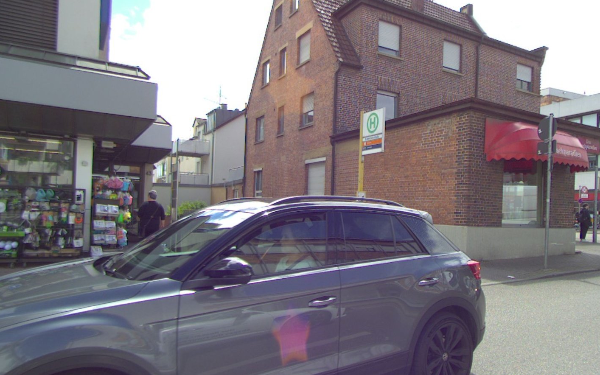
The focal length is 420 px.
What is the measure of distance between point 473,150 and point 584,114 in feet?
125

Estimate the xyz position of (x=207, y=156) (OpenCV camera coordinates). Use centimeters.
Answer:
(-761, -244, 3475)

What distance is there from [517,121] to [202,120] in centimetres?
2895

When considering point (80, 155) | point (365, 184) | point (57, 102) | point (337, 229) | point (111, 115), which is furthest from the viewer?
point (365, 184)

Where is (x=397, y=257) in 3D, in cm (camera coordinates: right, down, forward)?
(74, 51, 314)

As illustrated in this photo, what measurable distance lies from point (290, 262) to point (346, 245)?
3.18ft

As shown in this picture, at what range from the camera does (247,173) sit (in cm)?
2555

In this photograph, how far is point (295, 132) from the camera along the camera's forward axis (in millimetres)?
20125

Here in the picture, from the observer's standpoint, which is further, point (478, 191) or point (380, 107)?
point (478, 191)

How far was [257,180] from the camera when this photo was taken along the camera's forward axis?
24467 millimetres

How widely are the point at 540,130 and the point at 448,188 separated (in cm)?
267

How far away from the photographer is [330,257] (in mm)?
3370

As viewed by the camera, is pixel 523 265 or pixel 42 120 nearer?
pixel 42 120

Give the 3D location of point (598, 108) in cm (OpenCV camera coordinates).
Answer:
(2845, -723, 3948)

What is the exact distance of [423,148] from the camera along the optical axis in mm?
12499

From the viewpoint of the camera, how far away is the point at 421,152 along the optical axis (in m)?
12.6

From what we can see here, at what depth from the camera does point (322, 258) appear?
3463 mm

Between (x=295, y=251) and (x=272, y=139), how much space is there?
18.6 meters

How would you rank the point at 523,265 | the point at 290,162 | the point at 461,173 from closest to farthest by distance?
1. the point at 523,265
2. the point at 461,173
3. the point at 290,162

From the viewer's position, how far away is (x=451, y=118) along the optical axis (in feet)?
38.1

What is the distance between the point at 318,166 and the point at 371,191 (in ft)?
13.6

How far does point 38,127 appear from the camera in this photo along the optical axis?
828cm
